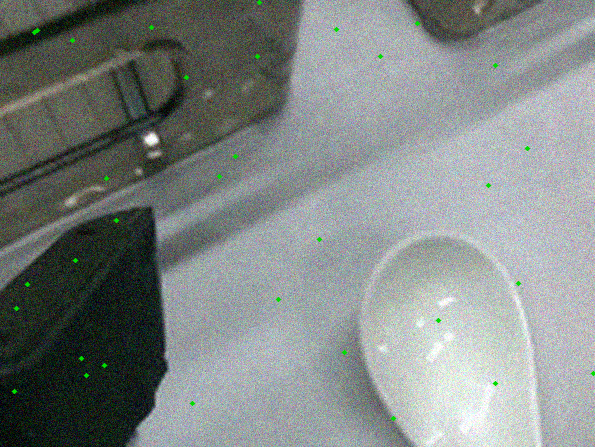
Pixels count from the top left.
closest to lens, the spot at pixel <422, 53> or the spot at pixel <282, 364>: The spot at pixel <282, 364>.
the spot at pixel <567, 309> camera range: 18.4 centimeters.
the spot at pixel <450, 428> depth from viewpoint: 17.3 centimeters.
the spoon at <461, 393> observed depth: 17.6 centimeters.
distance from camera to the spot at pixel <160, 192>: 18.7 centimeters.
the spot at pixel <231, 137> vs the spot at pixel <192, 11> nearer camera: The spot at pixel <192, 11>.
